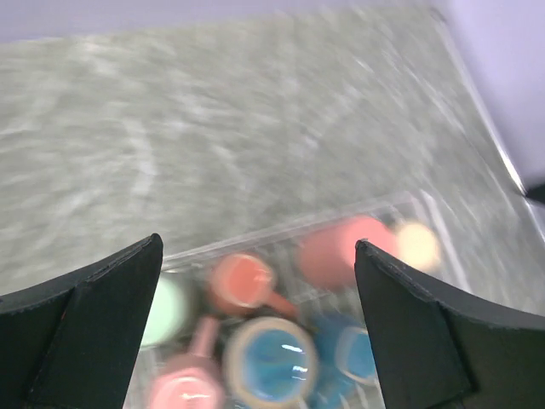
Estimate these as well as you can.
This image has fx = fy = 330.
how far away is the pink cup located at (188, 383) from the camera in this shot About 29.8 cm
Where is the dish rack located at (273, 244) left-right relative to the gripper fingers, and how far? 0.7 cm to the right
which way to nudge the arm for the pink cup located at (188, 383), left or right Left
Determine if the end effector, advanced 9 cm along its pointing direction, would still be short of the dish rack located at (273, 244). Yep
